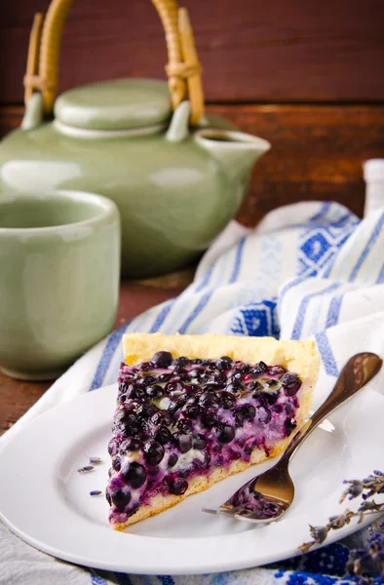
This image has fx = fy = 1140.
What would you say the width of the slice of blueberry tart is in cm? 8.0
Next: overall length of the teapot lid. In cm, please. 7.4
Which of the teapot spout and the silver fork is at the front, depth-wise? silver fork
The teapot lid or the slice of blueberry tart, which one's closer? slice of blueberry tart
